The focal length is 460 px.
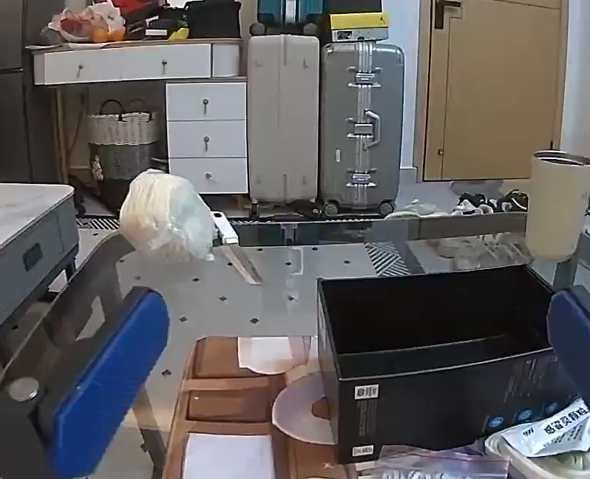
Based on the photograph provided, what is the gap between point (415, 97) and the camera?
2.238m

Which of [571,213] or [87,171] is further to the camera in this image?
[87,171]

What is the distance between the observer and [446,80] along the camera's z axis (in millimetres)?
2204

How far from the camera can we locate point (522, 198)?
177.4 centimetres

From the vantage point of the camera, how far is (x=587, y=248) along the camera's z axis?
53.4cm

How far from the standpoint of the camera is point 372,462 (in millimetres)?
259

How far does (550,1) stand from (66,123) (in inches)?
107.54

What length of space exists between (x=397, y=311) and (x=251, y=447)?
155 millimetres

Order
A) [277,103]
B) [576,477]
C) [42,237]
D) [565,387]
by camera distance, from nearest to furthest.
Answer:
[576,477]
[565,387]
[42,237]
[277,103]

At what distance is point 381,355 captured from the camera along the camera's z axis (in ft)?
1.181

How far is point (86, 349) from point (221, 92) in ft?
5.895

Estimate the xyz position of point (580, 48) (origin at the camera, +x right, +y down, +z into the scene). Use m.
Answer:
(1.640, -1.058, 2.068)

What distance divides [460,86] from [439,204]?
0.715 m

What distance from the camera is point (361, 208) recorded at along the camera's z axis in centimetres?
191.8

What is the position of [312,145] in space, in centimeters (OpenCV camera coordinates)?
(6.9, -38.5, 183.7)

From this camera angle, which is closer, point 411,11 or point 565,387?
point 565,387

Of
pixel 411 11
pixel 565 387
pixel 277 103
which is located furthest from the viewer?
pixel 411 11

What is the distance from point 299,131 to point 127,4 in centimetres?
102.1

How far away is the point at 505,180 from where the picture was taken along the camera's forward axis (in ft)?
7.969

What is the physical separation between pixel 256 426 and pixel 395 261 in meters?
0.310

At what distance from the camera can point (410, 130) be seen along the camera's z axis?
7.578ft

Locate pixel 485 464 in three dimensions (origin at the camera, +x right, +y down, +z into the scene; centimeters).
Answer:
(10.2, 13.5, 22.4)

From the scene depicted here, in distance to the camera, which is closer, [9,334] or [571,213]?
[571,213]
